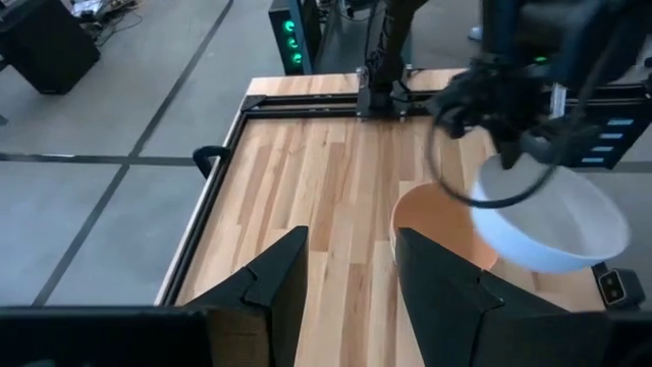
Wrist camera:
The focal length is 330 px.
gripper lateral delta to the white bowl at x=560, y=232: Right: 26 centimetres.
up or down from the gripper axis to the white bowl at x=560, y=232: Down.
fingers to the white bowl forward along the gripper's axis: 24 centimetres.
